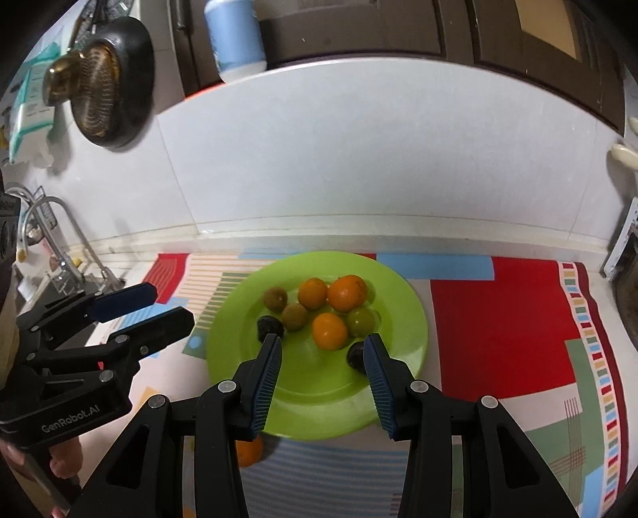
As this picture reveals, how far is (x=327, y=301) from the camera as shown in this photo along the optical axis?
26.8 centimetres

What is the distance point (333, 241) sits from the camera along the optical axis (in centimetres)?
31.0

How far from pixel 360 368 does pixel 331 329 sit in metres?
0.043

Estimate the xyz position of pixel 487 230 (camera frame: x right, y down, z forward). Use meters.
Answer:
(0.212, -0.056, 0.260)

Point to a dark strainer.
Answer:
[104, 80]

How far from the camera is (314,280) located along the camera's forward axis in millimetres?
259

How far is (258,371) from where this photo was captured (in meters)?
0.089

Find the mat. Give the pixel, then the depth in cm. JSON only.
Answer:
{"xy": [499, 319], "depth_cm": 21.9}

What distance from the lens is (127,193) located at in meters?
0.322

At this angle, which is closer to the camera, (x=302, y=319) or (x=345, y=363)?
(x=345, y=363)

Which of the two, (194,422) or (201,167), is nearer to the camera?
(194,422)

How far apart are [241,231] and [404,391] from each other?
320mm

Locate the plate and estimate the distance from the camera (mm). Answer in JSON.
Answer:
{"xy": [319, 399], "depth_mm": 189}

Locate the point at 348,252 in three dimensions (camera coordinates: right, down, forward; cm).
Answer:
(3.2, -2.7, 30.4)

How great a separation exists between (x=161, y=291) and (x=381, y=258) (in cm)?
33.3

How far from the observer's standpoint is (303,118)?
223 mm

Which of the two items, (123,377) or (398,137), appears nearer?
(123,377)

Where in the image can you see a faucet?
[77, 229]

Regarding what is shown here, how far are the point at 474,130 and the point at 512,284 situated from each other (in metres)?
0.191

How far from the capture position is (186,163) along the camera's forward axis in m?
0.275

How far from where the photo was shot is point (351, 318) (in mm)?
227
